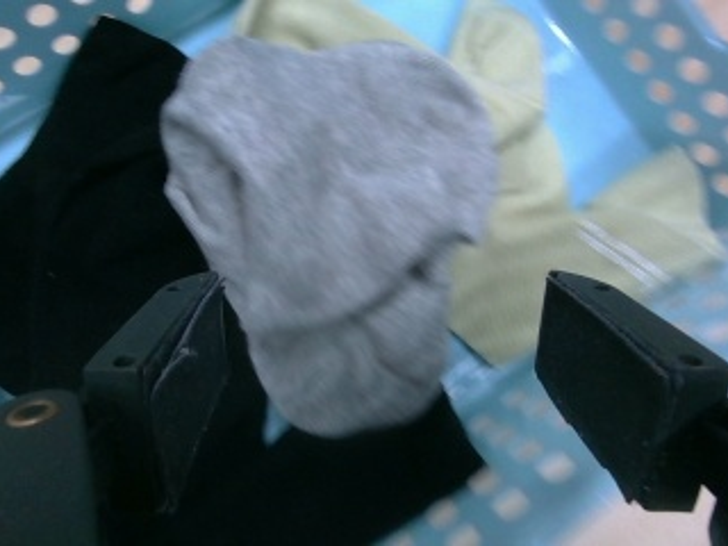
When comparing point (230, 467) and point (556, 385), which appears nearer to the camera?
point (556, 385)

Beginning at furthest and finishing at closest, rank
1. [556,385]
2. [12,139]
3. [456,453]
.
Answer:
[12,139]
[456,453]
[556,385]

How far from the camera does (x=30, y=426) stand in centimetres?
5.8

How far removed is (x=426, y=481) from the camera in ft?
0.507

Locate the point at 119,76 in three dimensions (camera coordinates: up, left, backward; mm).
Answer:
(72, 89, -175)

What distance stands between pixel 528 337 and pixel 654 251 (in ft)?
0.170

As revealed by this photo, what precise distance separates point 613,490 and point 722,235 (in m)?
0.135

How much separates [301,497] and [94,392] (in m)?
0.123

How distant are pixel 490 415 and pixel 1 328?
6.72 inches

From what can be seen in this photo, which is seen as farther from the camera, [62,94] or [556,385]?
[62,94]

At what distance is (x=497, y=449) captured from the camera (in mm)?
155

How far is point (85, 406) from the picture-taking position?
0.064 m

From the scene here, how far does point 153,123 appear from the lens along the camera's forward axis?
172 mm

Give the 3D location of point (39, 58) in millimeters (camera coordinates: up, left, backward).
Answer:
(75, 113, -165)

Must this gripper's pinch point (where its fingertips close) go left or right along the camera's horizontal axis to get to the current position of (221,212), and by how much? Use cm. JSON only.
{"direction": "left", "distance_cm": 4.8}

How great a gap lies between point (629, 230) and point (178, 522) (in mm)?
188

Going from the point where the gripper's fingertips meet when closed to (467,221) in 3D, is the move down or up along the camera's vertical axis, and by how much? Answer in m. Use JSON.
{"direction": "up", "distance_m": 0.025}

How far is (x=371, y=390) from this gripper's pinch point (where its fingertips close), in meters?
0.065

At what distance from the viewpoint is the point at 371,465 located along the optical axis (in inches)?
6.84

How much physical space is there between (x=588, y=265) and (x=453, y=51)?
0.331 feet

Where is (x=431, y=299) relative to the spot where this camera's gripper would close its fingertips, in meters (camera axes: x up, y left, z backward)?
(-0.002, -0.022, -0.069)

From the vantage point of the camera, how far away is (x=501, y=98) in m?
0.186

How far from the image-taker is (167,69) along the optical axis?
17.9 centimetres

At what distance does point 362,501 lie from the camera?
6.47 inches

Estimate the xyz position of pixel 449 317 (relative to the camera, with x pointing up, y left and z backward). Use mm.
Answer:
(-17, -33, -196)

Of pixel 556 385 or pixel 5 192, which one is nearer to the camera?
pixel 556 385

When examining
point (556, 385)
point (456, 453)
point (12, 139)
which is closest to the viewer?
point (556, 385)
